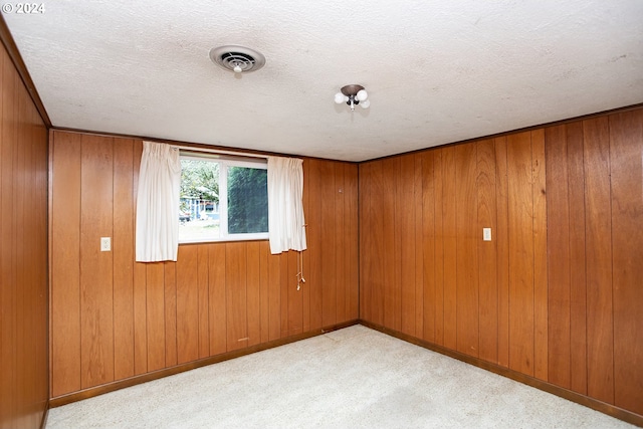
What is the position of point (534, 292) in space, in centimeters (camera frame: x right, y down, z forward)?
(187, 69, 289)

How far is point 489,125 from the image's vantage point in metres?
2.83

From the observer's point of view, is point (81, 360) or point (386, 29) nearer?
point (386, 29)

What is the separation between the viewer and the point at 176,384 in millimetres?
2996

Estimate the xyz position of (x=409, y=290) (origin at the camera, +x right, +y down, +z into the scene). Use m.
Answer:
(1.06, 0.92, 3.98)

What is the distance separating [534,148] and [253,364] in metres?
3.36

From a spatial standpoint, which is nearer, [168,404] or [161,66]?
[161,66]

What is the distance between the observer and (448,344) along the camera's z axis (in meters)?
3.57

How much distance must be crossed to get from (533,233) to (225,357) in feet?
10.6

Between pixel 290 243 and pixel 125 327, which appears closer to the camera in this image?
pixel 125 327

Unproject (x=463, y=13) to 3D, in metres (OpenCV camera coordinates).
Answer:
(0.54, -0.77, 1.27)

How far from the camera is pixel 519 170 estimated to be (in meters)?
2.99

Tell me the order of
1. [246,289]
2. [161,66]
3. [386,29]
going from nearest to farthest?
[386,29], [161,66], [246,289]

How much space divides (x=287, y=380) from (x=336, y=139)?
7.63 feet

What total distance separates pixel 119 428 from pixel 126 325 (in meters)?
0.86

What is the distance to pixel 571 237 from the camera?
2676mm

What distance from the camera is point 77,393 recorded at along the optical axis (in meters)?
2.74

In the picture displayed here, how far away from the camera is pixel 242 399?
273 cm

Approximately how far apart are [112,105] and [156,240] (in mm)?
1305

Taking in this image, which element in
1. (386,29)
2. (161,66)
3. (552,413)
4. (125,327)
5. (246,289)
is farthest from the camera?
(246,289)

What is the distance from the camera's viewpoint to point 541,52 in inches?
62.2

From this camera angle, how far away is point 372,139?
3293 mm

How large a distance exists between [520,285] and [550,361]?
0.64m
